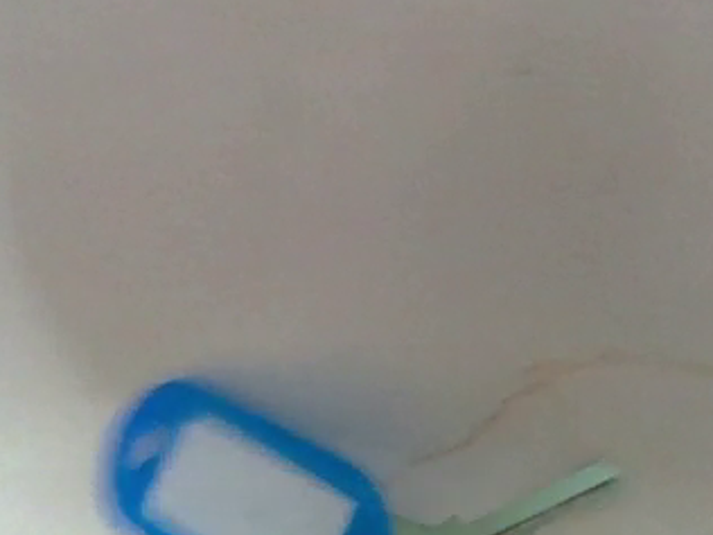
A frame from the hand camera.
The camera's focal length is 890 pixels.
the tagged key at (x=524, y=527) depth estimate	11.9 cm
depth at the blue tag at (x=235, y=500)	12.7 cm
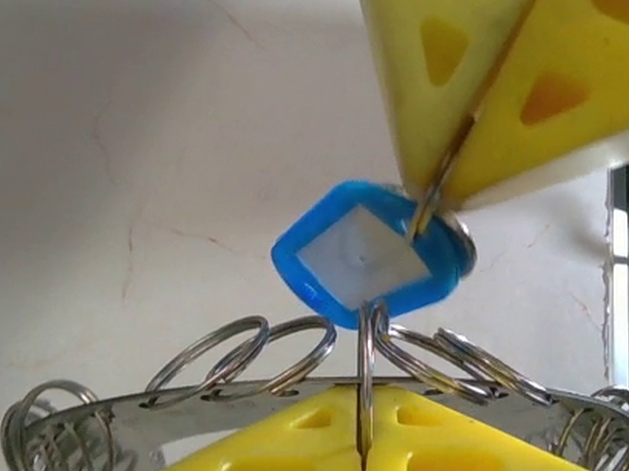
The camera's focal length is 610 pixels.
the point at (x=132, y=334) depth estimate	24.6 cm
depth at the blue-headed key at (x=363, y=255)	10.1 cm
